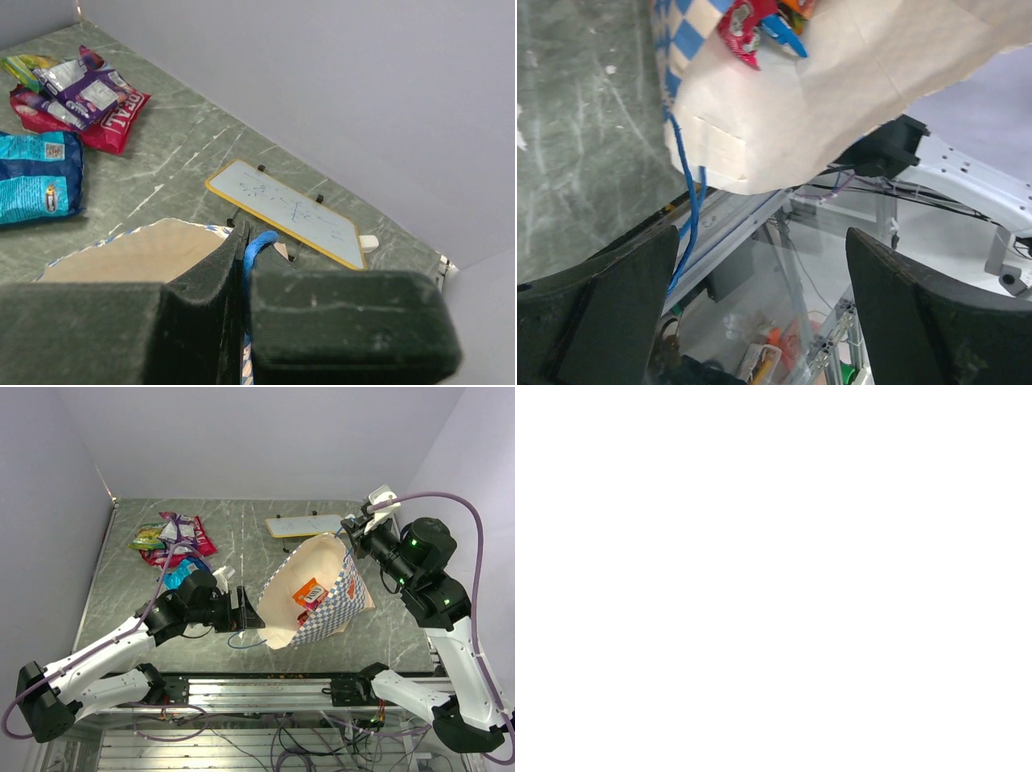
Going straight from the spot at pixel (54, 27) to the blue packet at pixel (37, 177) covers 53.7 cm.
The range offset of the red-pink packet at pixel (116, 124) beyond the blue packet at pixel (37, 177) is 11.5 cm.
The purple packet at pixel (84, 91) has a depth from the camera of 59.2 cm.
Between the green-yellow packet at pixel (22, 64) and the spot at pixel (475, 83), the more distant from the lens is the green-yellow packet at pixel (22, 64).
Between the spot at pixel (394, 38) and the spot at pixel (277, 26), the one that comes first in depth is the spot at pixel (394, 38).
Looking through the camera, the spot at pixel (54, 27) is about 82.0 cm away.
